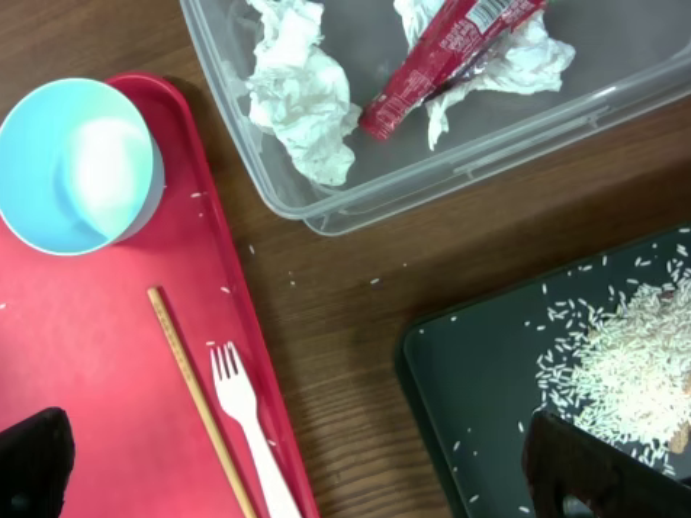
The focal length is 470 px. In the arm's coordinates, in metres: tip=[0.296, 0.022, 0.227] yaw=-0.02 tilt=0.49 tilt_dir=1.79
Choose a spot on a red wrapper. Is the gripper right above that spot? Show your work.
Red wrapper: at (447, 60)
Going straight down, the gripper lands at: (342, 326)
Offset right in the image: about 0.067 m
Offset up in the image: about 0.169 m
Image right, in the arm's axes = (cos(yaw), sin(yaw)) = (cos(-0.02), sin(-0.02)) = (1.000, -0.020)
Image up, in the arm's axes = (-sin(yaw), cos(yaw)) = (0.020, 1.000)
Move = offset right * image right + offset up * image up = 0.067 * (1.000, -0.020) + 0.169 * (0.020, 1.000) = (0.070, 0.168) m
New position = tip + move = (0.296, 0.022) + (0.070, 0.168) = (0.366, 0.190) m
Distance to move = sqrt(0.070^2 + 0.168^2) = 0.182 m
Lined up (within 0.02 m)? 0.182 >= 0.02, so no
